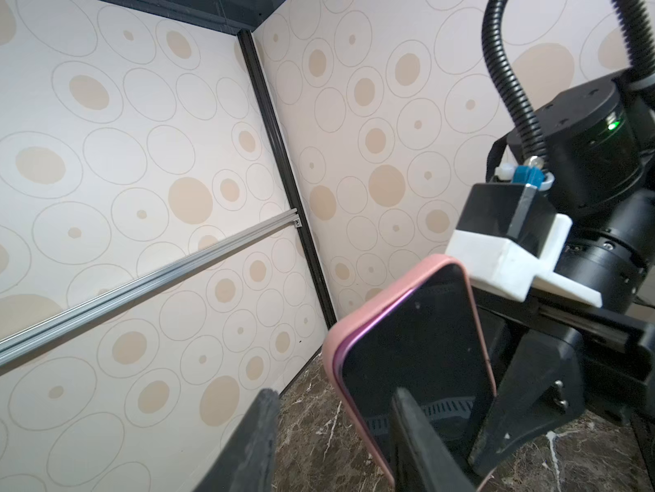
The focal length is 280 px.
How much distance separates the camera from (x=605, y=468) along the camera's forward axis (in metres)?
0.399

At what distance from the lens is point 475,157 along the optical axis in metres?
0.601

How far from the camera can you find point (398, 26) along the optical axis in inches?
23.89

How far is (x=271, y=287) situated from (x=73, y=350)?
0.449 m

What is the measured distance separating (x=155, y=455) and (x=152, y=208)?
0.478 m

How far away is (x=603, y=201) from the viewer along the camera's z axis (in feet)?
0.552

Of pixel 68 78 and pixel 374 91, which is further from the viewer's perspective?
pixel 374 91

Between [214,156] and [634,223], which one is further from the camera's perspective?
[214,156]

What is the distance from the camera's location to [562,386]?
147mm

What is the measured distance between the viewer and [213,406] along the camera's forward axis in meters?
0.671

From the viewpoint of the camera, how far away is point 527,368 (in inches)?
5.88

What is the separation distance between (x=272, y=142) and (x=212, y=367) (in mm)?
630

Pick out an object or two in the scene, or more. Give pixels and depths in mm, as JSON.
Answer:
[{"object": "pink phone case", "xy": [336, 362], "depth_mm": 105}, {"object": "dark-screened phone", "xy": [411, 349], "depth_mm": 120}]

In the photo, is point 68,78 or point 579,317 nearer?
point 579,317

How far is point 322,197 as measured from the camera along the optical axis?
87.2cm

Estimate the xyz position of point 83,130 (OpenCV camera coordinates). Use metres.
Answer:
(-0.453, -0.200, 0.520)

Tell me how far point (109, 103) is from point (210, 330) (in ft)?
1.631

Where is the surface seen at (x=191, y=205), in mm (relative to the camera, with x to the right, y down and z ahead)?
(-328, -91, 670)
